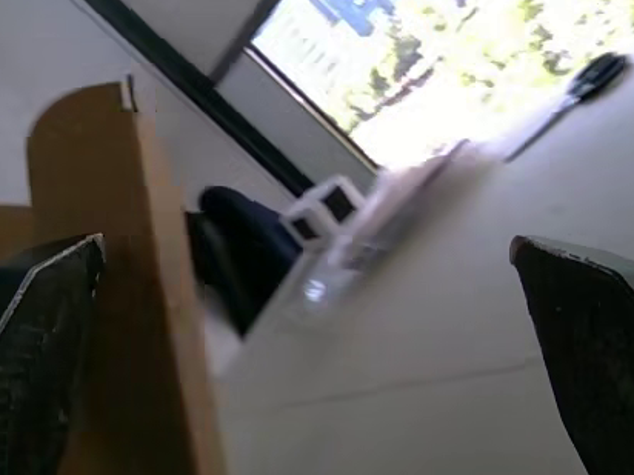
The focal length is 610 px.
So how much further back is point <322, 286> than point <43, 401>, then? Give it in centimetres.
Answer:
68.8 cm
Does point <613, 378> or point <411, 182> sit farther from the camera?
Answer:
point <411, 182>
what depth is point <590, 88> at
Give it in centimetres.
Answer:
55.8 cm
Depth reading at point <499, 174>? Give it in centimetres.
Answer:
57.1 cm
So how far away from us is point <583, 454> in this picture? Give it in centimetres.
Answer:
8.8 cm
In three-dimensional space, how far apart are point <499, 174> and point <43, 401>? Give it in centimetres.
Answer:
54.2 cm
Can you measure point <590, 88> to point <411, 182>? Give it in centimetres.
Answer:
19.3 cm
